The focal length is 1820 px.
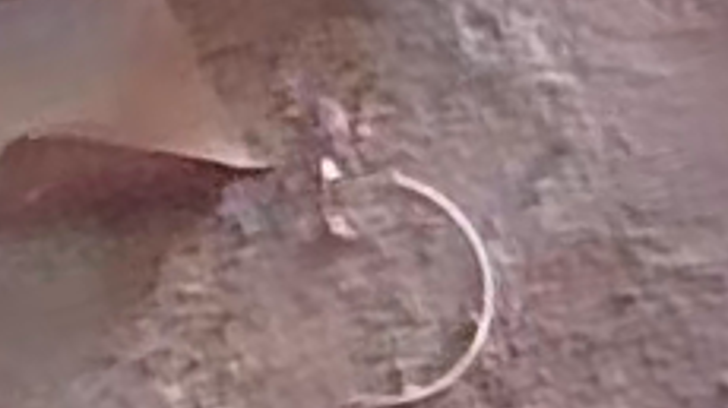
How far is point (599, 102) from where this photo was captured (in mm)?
690

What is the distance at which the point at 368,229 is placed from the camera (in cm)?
66.6

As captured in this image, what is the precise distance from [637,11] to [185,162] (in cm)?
18.6

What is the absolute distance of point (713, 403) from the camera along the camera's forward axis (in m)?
0.657

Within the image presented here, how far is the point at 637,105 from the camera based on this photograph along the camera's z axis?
2.270 feet

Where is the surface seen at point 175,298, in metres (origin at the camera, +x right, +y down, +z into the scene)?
(-0.068, 0.034, 0.654)

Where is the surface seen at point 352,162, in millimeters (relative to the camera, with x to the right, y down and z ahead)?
(-4, -15, 674)

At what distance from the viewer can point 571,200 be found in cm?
67.8

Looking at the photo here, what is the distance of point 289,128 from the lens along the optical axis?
674mm

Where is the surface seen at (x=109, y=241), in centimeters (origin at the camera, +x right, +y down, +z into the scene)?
(-9.2, 1.4, 65.8)

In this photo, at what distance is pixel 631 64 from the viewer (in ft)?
2.289

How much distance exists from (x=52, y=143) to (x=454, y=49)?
155mm

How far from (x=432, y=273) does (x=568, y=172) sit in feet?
0.215

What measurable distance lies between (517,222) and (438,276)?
0.036 m

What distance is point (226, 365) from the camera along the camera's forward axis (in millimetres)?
649

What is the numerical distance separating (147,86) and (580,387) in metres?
0.191

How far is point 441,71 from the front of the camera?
2.245 ft

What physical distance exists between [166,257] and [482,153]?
4.85 inches
